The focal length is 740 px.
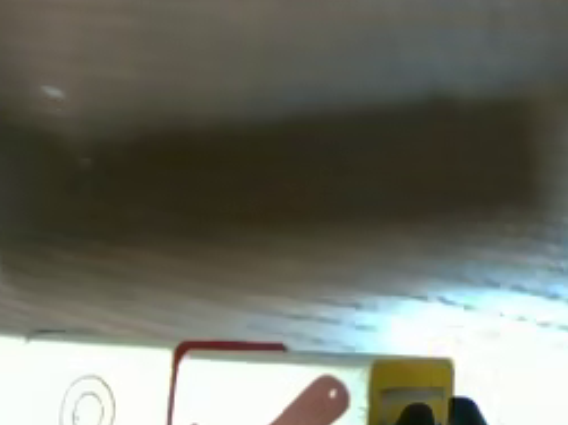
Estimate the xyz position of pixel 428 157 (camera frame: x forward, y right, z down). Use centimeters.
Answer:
(14.7, 2.9, -1.1)

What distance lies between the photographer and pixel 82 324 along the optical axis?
0.676ft

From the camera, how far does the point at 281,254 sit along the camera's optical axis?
0.557ft

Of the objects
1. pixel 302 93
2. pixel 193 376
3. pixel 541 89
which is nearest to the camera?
pixel 193 376

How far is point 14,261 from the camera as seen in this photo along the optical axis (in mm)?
212

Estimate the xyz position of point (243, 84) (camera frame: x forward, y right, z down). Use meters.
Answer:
(0.164, -0.008, -0.028)

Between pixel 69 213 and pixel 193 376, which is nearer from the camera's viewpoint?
pixel 193 376

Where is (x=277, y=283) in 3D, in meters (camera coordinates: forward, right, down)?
(0.173, -0.001, 0.016)

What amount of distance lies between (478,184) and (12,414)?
0.298ft

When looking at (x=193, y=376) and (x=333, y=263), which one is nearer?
(x=193, y=376)

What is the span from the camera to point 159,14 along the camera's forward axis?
0.170 metres

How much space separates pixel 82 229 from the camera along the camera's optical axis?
0.647 feet

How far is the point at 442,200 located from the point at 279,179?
38 millimetres

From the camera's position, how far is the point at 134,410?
11.3 centimetres

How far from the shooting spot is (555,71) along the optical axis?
0.130 meters

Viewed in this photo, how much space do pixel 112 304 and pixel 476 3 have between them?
0.393 ft

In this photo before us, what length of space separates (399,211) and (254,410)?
64 mm

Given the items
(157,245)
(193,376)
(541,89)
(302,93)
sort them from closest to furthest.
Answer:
(193,376) < (541,89) < (302,93) < (157,245)

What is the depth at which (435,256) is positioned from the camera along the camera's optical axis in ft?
0.496

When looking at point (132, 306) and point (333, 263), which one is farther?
point (132, 306)

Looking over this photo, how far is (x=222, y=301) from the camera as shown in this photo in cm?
18.2

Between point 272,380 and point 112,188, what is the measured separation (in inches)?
3.95

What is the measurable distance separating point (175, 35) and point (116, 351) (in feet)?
0.261
